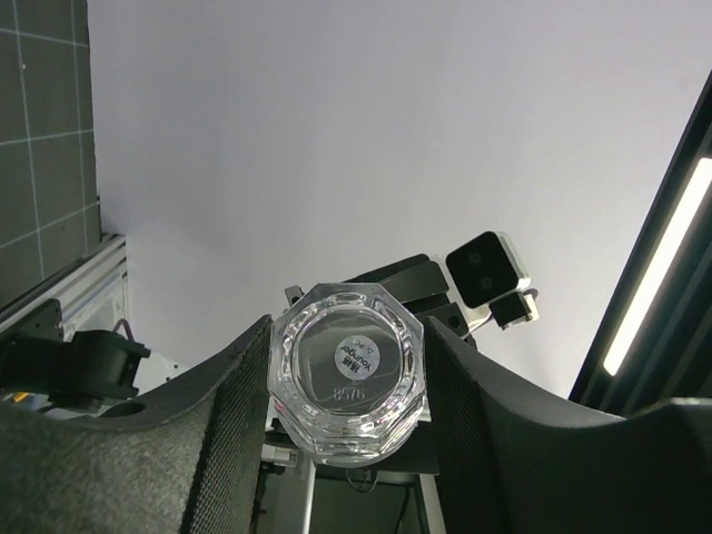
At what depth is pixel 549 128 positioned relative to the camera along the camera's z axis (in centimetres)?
70.0

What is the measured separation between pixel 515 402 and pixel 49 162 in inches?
24.86

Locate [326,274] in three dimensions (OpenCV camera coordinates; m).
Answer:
(-0.056, 0.009, 0.805)

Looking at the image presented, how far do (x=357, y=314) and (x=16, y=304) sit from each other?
21.68 inches

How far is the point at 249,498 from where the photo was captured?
0.10 metres

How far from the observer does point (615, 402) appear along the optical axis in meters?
2.47

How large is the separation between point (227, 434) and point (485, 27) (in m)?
0.71

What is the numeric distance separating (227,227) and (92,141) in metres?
0.23

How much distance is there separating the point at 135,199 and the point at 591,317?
34.51 inches

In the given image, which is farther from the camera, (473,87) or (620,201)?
(620,201)

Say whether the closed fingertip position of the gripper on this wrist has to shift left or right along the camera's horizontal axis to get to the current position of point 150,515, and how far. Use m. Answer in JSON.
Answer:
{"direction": "left", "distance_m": 0.023}

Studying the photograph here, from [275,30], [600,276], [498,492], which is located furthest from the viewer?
[600,276]

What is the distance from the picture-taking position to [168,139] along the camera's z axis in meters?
0.69

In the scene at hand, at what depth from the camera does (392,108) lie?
68.1 cm

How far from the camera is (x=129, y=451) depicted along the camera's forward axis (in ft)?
0.15

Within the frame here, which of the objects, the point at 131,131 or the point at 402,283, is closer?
the point at 402,283

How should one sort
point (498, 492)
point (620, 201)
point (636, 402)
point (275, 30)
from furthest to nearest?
point (636, 402), point (620, 201), point (275, 30), point (498, 492)

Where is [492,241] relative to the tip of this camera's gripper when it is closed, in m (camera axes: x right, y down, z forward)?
(0.090, -0.036, 0.131)

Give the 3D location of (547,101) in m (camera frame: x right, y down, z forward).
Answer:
(0.300, -0.264, 0.682)

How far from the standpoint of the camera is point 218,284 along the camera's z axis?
0.81 metres

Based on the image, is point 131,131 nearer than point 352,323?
No

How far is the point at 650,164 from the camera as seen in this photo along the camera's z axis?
0.73 meters

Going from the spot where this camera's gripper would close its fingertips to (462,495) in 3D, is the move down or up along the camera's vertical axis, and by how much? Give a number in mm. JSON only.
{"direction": "down", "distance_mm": 25}

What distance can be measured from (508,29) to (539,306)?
0.49 metres

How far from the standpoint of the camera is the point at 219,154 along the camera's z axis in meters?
0.70

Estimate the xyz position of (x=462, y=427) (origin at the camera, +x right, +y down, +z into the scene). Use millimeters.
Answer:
(20, 30, 84)

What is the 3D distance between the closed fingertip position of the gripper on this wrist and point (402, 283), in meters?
0.11
